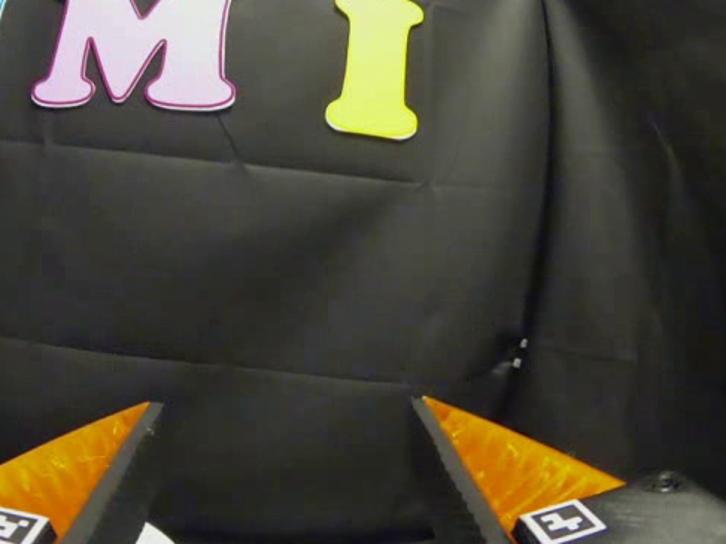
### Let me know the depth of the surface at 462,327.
Its depth is about 81.1 centimetres.

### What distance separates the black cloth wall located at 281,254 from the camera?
Maybe 71.8 centimetres.

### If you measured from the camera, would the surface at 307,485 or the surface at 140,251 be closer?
That's the surface at 140,251.

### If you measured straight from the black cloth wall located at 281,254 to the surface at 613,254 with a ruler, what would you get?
roughly 52.7 centimetres

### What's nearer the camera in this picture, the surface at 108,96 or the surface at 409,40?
The surface at 108,96, by the look of it.

